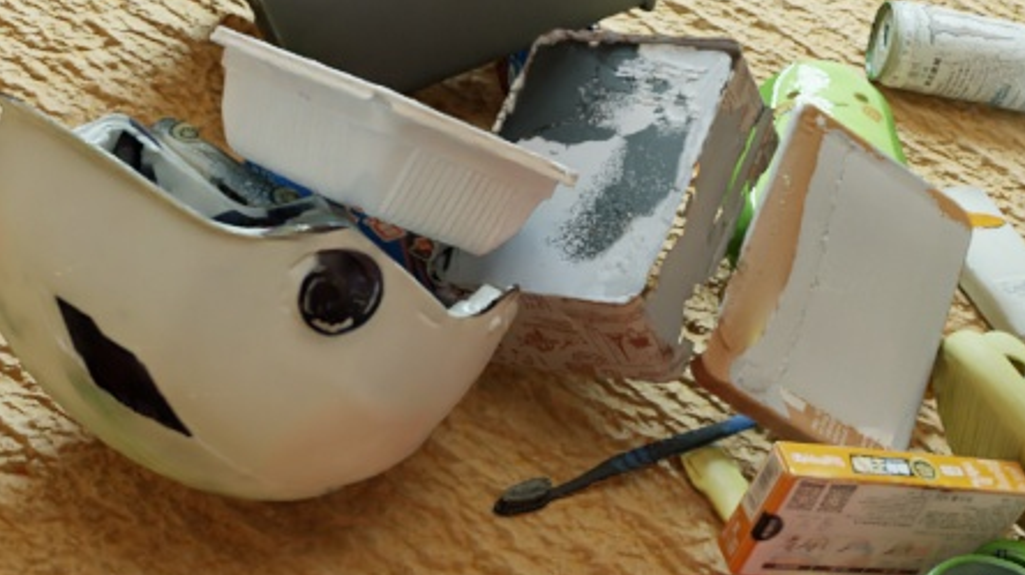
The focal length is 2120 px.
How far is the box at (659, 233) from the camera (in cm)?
111.8
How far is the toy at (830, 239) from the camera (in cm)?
125.7
